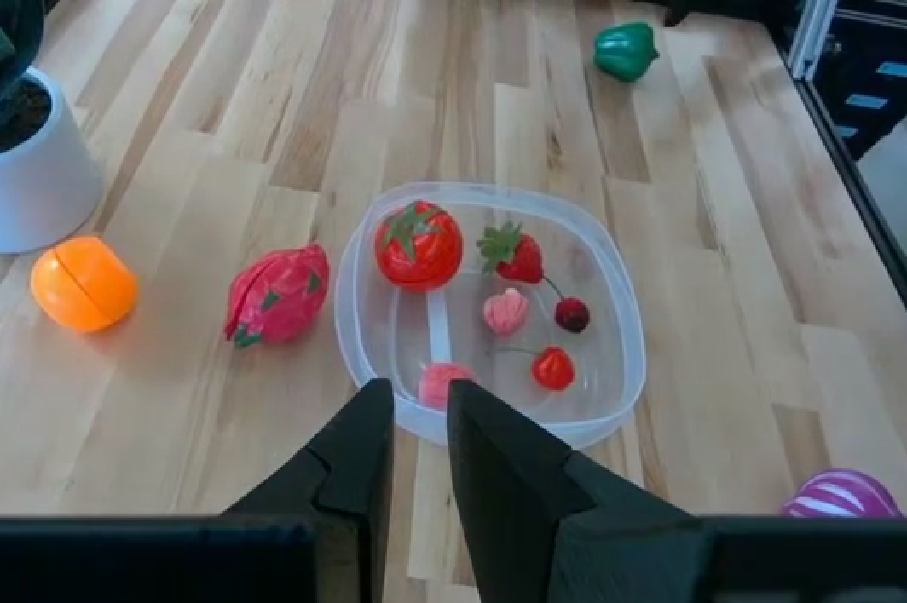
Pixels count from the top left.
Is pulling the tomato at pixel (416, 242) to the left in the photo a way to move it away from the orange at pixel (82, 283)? no
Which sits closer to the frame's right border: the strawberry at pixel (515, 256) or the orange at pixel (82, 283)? the strawberry
